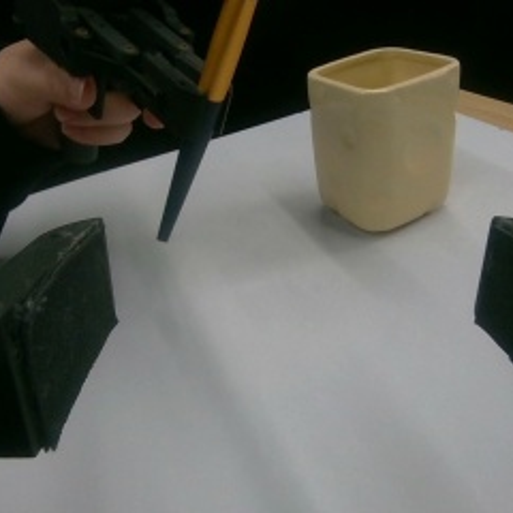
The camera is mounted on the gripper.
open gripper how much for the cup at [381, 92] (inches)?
I'd say 3.9 in.

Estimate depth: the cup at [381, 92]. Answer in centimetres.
Roughly 28.2 cm.

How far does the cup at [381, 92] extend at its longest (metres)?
Roughly 0.140 m.

